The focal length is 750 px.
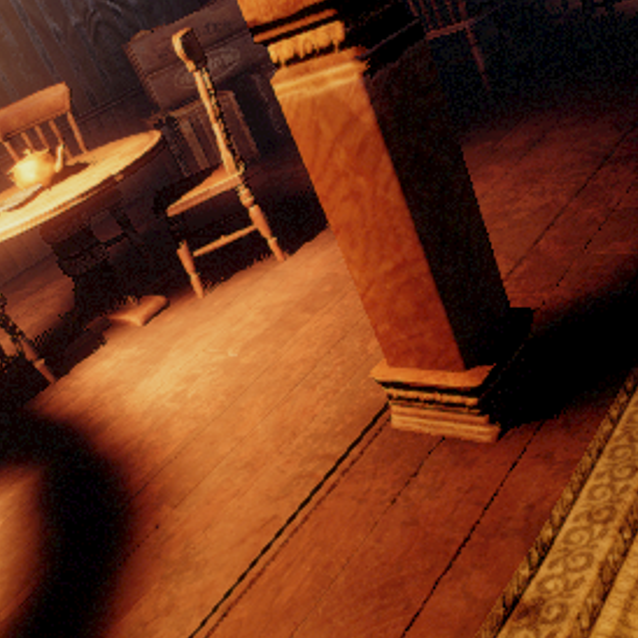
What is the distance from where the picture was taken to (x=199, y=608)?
1.92 m

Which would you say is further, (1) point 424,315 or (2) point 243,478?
(2) point 243,478

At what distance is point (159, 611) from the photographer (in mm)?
1975

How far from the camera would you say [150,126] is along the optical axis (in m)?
6.44

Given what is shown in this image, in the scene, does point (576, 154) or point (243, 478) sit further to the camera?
point (576, 154)

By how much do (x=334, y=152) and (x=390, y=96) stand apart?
199mm

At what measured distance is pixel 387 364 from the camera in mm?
2212

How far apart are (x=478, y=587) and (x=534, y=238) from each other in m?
1.76

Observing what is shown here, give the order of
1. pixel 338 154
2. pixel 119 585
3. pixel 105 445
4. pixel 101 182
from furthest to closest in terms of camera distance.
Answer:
pixel 101 182 → pixel 105 445 → pixel 119 585 → pixel 338 154

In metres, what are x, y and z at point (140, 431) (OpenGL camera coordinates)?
(-0.71, -0.45, -2.93)

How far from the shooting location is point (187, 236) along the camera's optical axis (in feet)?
13.9

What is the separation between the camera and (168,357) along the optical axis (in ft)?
11.4

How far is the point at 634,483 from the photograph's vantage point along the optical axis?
172 centimetres

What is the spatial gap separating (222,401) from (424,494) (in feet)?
3.68

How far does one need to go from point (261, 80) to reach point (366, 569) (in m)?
5.49

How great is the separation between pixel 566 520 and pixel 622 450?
0.83ft

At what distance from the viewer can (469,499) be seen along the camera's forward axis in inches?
75.4

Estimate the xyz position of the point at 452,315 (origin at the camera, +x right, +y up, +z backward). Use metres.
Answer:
(0.35, 0.01, -1.97)

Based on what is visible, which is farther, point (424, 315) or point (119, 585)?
point (119, 585)

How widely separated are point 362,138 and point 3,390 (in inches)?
115

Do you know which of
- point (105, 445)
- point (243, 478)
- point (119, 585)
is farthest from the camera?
point (105, 445)

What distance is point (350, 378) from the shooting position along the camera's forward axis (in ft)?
8.60

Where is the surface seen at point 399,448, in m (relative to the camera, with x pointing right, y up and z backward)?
(0.24, -0.39, -2.21)
